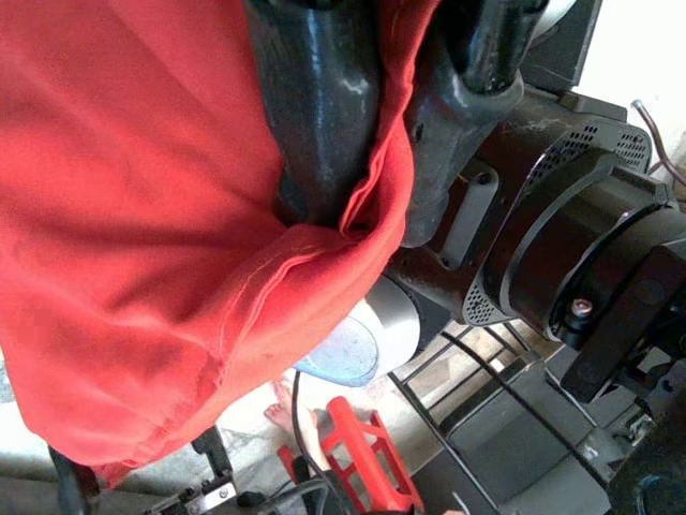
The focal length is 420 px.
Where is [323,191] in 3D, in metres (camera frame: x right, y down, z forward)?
(-0.004, -0.010, 0.066)

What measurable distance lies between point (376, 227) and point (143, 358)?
0.08 m

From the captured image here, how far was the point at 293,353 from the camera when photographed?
0.10 meters

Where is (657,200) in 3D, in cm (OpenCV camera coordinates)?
(12.5, -2.3, 16.9)

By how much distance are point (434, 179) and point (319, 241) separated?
22 millimetres

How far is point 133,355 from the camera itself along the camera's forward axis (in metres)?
0.11

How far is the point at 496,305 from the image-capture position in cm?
21.7

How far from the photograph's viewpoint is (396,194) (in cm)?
6.3

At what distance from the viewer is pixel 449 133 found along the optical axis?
0.06m

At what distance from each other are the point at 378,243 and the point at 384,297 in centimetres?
21.9

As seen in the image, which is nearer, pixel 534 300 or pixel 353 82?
pixel 353 82

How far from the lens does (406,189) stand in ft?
0.21

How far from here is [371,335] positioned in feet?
0.91

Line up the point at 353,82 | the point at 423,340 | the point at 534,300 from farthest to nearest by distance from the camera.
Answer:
1. the point at 423,340
2. the point at 534,300
3. the point at 353,82

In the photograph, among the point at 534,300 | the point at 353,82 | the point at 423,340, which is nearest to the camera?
the point at 353,82

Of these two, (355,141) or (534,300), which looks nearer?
(355,141)

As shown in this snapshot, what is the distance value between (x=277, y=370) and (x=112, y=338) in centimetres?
4.6

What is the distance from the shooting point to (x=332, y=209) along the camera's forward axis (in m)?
0.07

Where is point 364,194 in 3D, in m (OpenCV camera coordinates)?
(0.003, -0.009, 0.064)

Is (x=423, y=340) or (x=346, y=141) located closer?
(x=346, y=141)

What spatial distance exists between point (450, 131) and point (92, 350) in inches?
4.38

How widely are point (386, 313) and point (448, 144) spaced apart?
0.22 meters

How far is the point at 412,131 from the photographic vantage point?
63 mm
